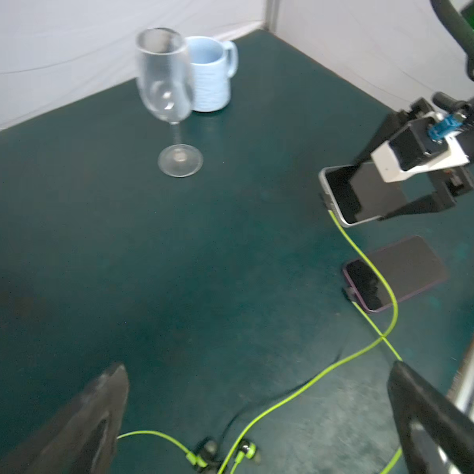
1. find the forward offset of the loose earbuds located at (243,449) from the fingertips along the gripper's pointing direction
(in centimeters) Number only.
8.1
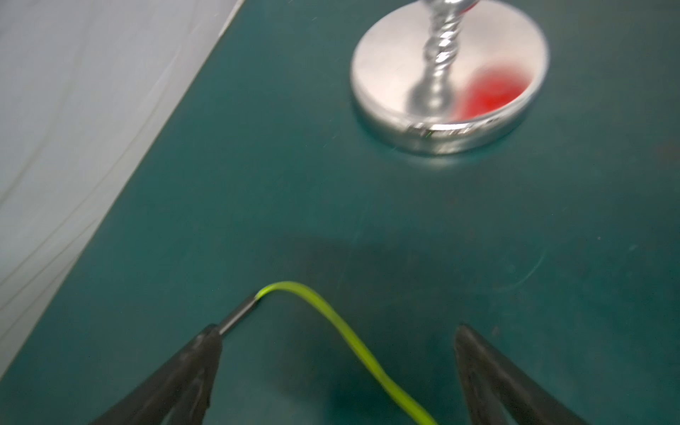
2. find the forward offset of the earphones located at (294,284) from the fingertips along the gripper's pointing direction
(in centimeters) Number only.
5.7
